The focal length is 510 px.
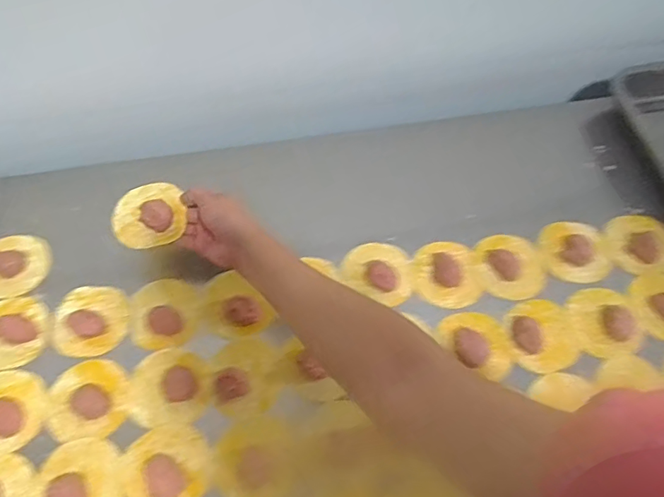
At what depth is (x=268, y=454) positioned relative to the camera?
0.504m

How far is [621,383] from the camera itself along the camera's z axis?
0.529m

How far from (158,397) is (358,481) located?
22.0 cm

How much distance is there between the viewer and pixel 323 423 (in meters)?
0.510

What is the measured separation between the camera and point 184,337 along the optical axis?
1.826 feet

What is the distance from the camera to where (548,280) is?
596 millimetres

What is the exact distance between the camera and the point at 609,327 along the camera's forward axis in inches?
21.91

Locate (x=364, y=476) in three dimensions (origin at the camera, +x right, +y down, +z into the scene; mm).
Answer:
(32, 220, 490)

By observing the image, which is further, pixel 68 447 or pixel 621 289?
pixel 621 289

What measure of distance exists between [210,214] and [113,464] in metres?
0.261

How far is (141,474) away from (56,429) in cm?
10.3

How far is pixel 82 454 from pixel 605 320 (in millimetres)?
563

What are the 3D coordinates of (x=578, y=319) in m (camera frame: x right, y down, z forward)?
(0.273, 0.079, 0.562)

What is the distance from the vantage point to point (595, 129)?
66.8 cm

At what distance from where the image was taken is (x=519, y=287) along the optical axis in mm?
580

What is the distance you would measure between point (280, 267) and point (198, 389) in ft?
0.573

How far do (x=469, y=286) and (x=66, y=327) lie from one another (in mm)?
454

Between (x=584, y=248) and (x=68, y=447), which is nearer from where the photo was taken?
(x=68, y=447)

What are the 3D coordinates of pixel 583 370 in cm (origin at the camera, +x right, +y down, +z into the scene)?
(26.5, 12.9, 53.7)

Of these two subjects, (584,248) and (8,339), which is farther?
(584,248)

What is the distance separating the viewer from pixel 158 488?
0.485 meters
